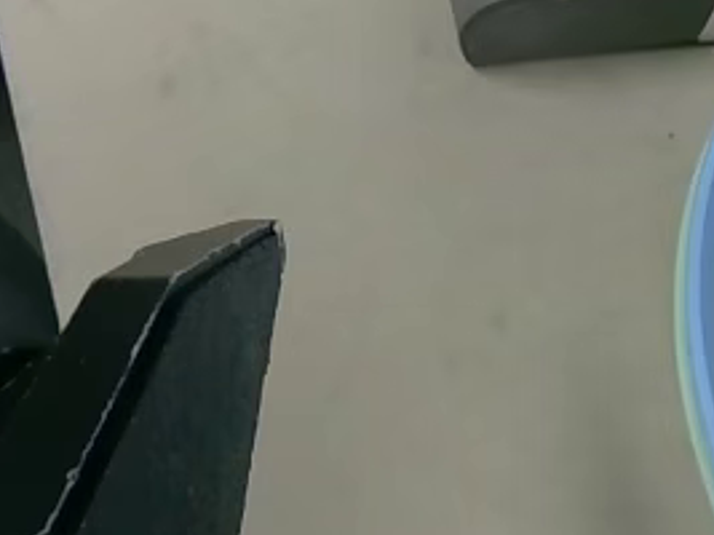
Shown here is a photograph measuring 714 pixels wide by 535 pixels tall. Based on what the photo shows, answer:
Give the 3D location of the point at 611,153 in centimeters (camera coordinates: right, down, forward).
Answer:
(5.6, -2.5, 22.7)

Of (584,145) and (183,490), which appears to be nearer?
(183,490)

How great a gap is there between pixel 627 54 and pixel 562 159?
3.2 centimetres

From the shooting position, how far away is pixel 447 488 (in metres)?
0.20

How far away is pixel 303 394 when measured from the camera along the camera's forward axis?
0.679 feet

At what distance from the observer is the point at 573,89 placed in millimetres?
231

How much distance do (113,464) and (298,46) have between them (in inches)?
6.83

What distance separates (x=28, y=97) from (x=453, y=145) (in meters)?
0.09

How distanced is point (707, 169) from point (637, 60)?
0.05 meters

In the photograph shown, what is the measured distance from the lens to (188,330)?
0.261ft

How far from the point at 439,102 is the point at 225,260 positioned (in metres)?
0.15

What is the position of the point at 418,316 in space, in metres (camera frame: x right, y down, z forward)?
(0.012, 0.010, 0.213)

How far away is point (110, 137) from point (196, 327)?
149 millimetres

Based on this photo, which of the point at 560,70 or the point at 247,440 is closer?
the point at 247,440

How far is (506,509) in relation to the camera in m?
0.20

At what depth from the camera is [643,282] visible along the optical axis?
218mm

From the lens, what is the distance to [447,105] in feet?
0.75

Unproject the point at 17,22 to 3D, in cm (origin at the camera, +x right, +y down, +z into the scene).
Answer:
(-7.2, -5.3, 22.9)

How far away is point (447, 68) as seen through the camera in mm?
230

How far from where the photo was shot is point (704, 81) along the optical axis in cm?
23.5

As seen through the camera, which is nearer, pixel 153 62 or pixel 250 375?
pixel 250 375
